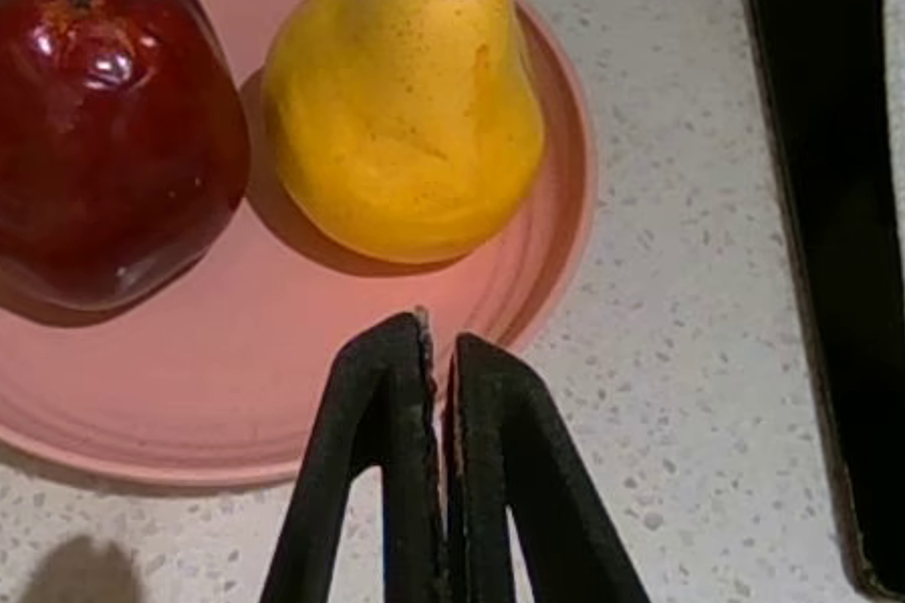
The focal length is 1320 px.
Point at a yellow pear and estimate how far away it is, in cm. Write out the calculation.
Pixel: (404, 117)
Endpoints: (265, 108), (529, 80)
Size in pixels = √((529 - 265)² + (108 - 80)²) = 265 px
Real size ≈ 6.2 cm
Distance = focal length · real size / size in pixels = 1320 · 6.2 / 265 = 30.9 cm
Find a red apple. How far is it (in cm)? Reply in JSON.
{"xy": [81, 101], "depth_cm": 26.8}
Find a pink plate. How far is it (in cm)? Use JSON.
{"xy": [154, 394], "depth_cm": 31.6}
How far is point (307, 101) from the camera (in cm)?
30.3
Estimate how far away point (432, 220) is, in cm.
30.7
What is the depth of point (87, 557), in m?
0.301
